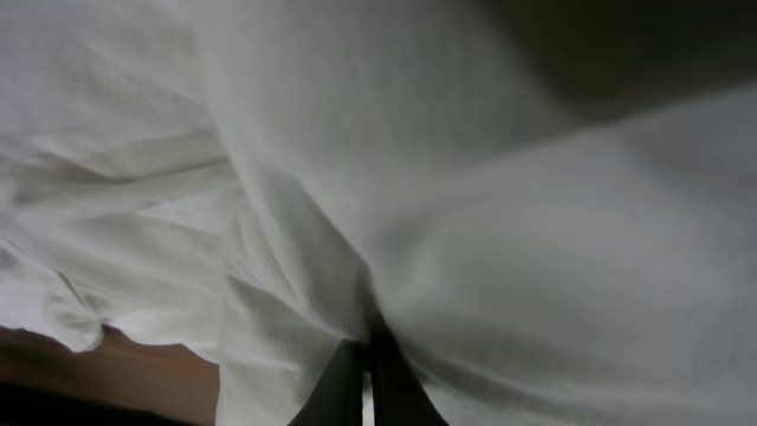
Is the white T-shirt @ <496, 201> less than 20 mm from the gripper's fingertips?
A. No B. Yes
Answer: A
